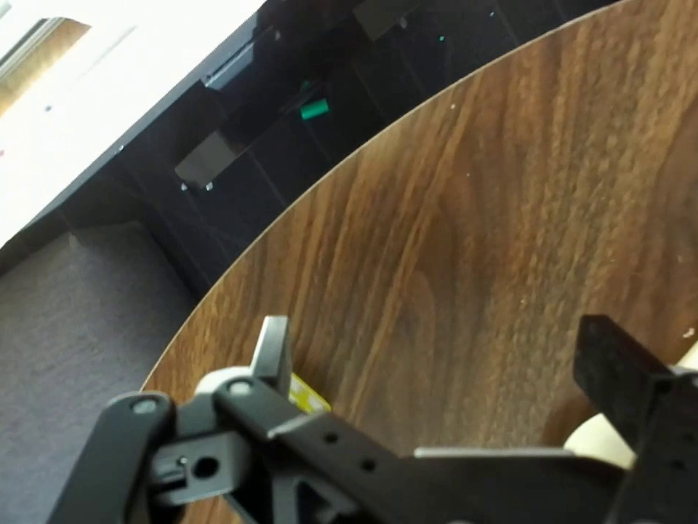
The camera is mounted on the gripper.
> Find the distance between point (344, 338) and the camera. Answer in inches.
8.7
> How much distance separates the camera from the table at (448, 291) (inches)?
8.5
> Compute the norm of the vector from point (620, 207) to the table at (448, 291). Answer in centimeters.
7.1
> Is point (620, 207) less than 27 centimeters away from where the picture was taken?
yes
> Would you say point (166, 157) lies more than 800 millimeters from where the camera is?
yes
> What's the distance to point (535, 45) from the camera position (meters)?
0.193
